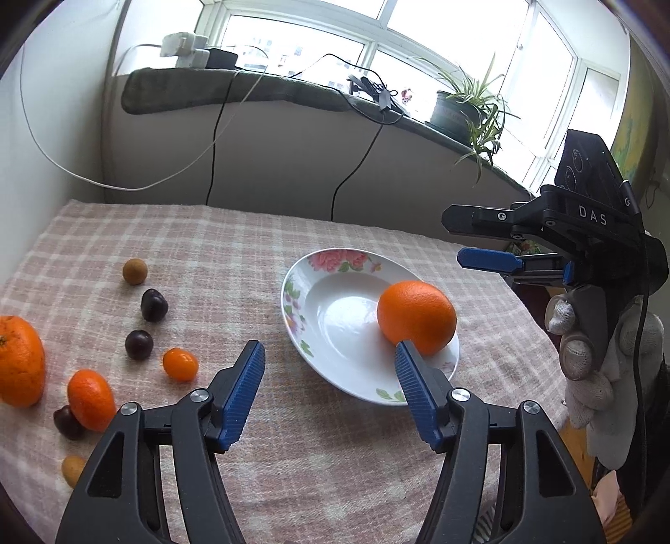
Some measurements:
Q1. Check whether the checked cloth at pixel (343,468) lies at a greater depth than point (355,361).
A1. Nope.

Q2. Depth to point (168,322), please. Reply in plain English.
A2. Point (168,322) is at a depth of 19 cm.

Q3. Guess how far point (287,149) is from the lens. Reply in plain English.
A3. Point (287,149) has a depth from the camera of 40 cm.

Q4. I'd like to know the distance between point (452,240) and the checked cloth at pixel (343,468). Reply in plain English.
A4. Measured in 3D, the distance from point (452,240) to the checked cloth at pixel (343,468) is 67 cm.

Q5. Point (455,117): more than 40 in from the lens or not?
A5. Nope.

